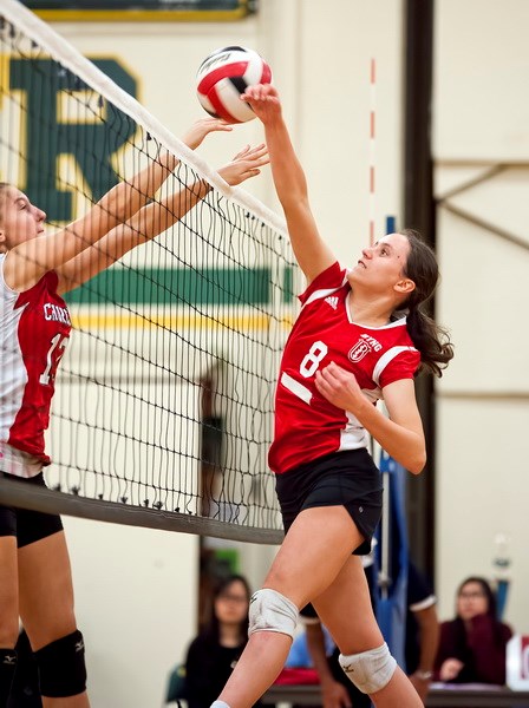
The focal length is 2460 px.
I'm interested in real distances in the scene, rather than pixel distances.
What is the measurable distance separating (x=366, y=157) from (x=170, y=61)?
1.91m

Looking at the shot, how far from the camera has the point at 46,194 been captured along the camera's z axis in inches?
811

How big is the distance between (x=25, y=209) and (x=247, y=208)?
207 centimetres

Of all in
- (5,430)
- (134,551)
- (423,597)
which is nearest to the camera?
(5,430)

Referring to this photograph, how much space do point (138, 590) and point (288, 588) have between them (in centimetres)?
1175

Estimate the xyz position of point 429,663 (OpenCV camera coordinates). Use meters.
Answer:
(0.98, 1.84, 14.65)

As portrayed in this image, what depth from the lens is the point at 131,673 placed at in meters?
19.9

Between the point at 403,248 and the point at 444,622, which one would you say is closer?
the point at 403,248

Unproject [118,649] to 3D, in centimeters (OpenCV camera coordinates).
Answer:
(-117, 238, 1981)

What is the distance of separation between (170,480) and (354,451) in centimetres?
656

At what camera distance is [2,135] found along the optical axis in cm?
2112

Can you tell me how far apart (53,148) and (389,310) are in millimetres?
12031

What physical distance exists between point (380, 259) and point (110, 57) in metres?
12.3

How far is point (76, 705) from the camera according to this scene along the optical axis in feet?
29.8

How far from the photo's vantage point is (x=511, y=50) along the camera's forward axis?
20904 mm

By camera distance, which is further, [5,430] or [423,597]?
[423,597]

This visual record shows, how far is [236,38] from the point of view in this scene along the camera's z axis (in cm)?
2107

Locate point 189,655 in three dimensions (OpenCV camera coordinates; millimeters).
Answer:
(-491, 1975, 16130)

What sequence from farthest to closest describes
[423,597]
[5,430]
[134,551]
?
[134,551]
[423,597]
[5,430]

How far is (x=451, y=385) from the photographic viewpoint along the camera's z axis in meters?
20.8

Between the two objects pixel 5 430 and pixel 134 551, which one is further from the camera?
pixel 134 551

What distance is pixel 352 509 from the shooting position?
28.1 ft

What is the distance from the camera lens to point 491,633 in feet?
54.7
